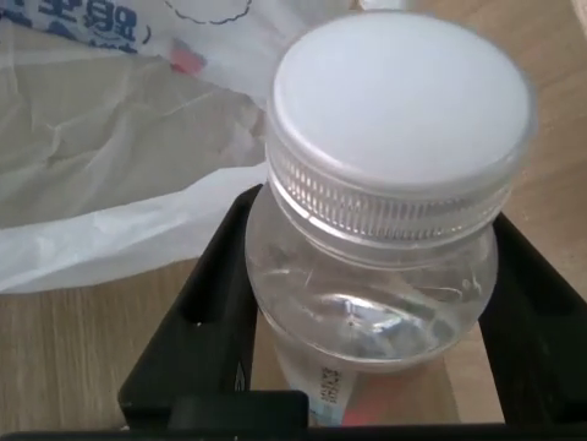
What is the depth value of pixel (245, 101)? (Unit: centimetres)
33.5 centimetres

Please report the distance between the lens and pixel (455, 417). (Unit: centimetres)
37.3 centimetres

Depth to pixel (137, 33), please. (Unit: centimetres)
29.4 centimetres

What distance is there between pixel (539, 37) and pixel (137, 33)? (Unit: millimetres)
314 millimetres

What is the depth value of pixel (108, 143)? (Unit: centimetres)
25.9 centimetres

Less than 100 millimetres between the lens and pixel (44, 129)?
no

